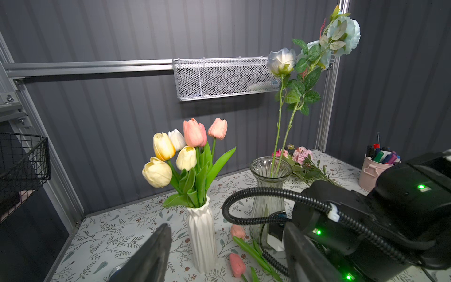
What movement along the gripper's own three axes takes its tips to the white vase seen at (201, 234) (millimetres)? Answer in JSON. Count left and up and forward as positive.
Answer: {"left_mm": 51, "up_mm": -233, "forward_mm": 155}
